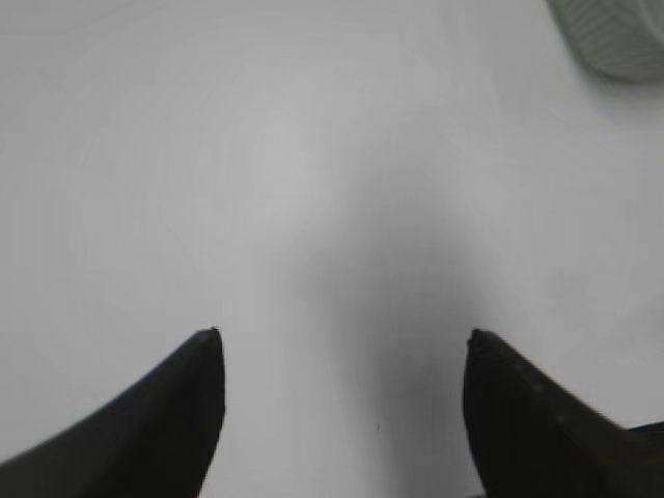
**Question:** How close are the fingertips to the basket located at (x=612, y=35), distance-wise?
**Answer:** 23.9 cm.

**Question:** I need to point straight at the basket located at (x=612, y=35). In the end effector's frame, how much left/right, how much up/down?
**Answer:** Right by 14.0 cm; up by 7.2 cm.

